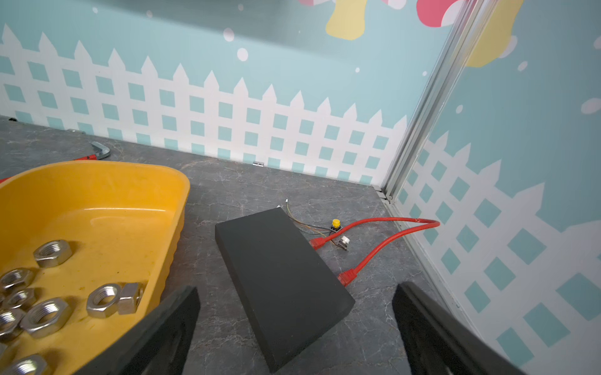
I'm about to grab the small silver hexagonal metal nut near column 103, row 298. How wide is it?
approximately 2.6 centimetres

Depth reading at the small silver hexagonal metal nut near column 103, row 298?
approximately 19.5 centimetres

The shiny silver hex nut near column 53, row 253 — depth?
approximately 21.9 centimetres

